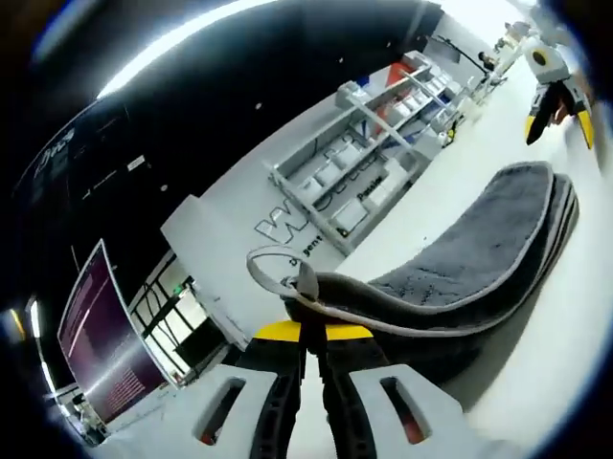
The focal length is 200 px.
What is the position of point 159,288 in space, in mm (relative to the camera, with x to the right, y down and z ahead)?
(-2791, 1108, 2886)

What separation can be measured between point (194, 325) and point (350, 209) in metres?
3.190

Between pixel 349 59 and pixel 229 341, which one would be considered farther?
pixel 349 59

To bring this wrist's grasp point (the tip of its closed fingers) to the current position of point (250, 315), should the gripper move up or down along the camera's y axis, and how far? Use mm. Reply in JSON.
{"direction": "down", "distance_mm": 1041}

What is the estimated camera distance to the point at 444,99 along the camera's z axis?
10.260ft

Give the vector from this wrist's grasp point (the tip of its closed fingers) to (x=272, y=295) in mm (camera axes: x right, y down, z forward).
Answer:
(-479, 798, 2346)

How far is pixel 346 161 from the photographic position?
88.66 inches

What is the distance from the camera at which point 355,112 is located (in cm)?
248.5

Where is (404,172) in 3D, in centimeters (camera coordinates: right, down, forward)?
(124.2, -73.7, 240.6)

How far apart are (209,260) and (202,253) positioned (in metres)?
0.131

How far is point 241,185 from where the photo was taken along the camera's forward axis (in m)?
2.720

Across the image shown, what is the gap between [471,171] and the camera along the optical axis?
1.309ft

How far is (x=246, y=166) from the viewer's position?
9.093ft

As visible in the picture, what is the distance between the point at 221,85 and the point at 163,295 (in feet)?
11.535

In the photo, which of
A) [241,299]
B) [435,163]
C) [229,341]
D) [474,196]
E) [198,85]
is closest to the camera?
[474,196]

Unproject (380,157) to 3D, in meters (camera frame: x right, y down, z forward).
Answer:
(1.078, -1.091, 2.854)

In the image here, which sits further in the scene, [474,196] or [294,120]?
[294,120]

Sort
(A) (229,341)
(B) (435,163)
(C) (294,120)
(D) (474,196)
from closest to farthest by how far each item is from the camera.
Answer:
(D) (474,196) → (B) (435,163) → (A) (229,341) → (C) (294,120)

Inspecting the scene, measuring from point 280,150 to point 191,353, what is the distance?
12.378 ft

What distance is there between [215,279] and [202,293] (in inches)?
10.41

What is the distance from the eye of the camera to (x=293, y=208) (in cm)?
269.9

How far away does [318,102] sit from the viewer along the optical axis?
302.8 centimetres

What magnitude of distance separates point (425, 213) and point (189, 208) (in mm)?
2824

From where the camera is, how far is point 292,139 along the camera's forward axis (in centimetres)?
285.5

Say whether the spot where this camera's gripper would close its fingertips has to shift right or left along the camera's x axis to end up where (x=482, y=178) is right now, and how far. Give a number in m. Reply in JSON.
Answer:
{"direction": "right", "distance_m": 0.380}

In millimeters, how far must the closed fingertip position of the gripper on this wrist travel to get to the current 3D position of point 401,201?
999

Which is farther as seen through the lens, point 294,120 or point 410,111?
point 294,120
